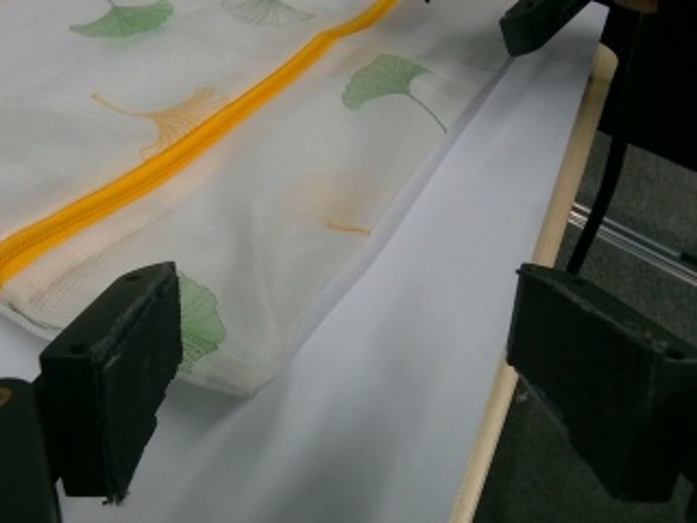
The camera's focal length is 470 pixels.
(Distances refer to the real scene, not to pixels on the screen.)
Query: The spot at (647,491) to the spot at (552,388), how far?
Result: I'd say 0.8 inches.
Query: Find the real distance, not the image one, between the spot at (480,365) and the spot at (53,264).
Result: Roughly 5.4 inches.
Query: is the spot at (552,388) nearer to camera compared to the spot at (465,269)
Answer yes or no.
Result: yes
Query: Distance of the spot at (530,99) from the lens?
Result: That's 10.2 inches.
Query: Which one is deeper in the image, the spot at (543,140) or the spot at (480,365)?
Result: The spot at (543,140) is the farther one.
